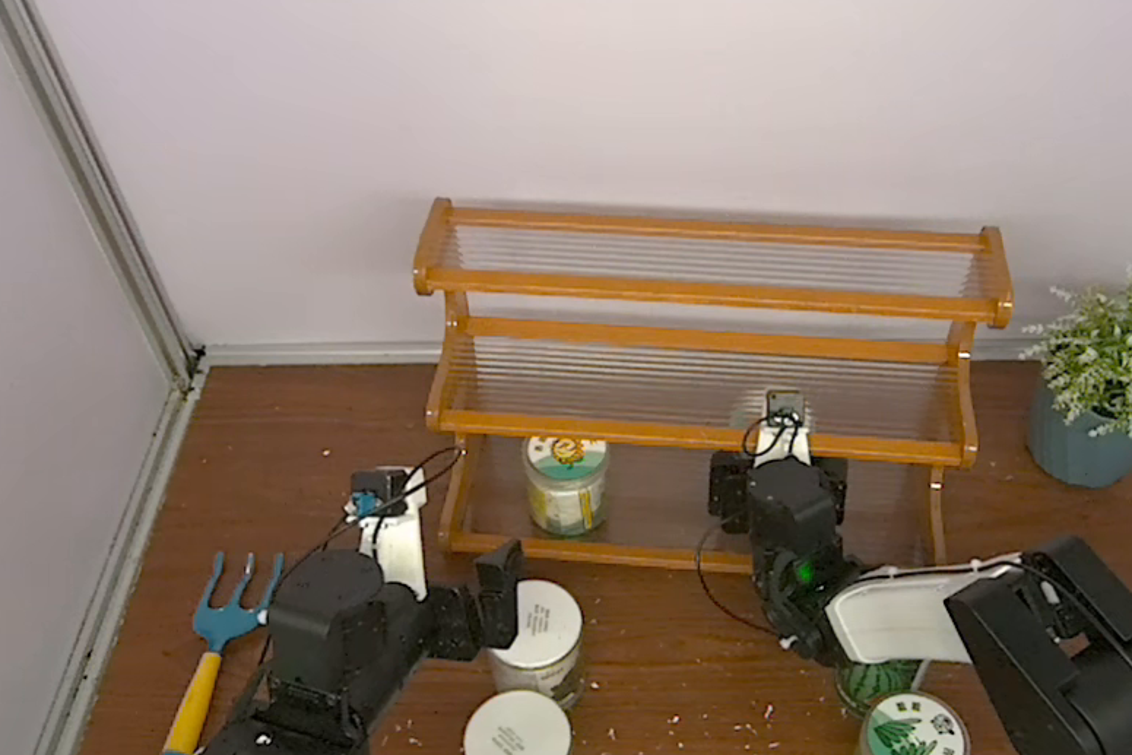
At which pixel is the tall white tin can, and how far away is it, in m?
(517, 744), 0.826 m
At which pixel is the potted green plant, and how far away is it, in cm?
(1088, 418), 101.1 cm
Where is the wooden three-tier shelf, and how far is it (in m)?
(833, 326), 1.279 m
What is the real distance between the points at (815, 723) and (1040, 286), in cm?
47.6
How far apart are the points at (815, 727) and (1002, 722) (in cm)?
34.6
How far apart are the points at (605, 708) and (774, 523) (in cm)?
25.7
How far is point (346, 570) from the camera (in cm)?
64.2
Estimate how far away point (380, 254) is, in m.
0.876
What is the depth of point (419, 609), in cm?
73.1
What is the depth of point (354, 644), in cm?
62.6
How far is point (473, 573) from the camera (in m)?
0.743
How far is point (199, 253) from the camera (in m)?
1.169
